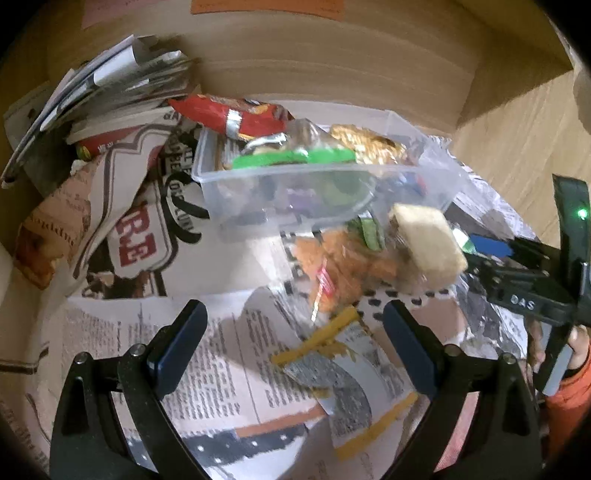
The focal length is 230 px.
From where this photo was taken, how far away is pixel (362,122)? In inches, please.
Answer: 11.5 in
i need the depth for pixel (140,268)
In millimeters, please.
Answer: 157 mm
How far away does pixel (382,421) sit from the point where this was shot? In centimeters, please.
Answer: 9.7 cm
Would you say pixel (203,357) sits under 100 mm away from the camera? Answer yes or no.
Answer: no
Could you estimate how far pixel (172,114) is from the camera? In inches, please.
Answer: 7.0 in
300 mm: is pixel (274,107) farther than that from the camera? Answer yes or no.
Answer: no
